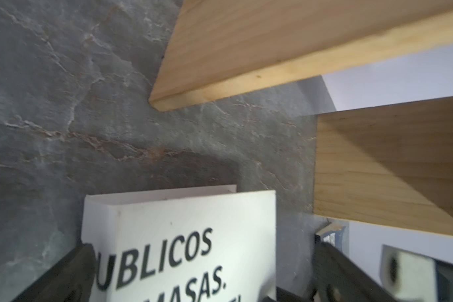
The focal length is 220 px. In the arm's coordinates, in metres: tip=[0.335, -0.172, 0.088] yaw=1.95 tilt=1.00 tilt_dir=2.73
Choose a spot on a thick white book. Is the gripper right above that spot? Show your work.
Thick white book: at (184, 245)
Spot straight below the gripper: (151, 243)
Error right in the picture ≈ 0.022 m
Error up in the picture ≈ -0.006 m
Picture right, in the arm's axes = (cos(yaw), sin(yaw)) = (cos(1.95), sin(1.95)) = (-0.370, 0.929)
Picture up, in the arm's axes = (-sin(yaw), cos(yaw)) = (-0.929, -0.370)
Move = error right * picture right + error up * picture up = 0.022 * (-0.370, 0.929) + (-0.006) * (-0.929, -0.370) = (-0.003, 0.023) m
New position = tip + move = (0.335, -0.172) + (-0.003, 0.023) = (0.332, -0.149) m
Length of the move = sqrt((-0.003)^2 + 0.023^2) = 0.023 m
Lined up (within 0.02 m)? 0.023 >= 0.02, so no
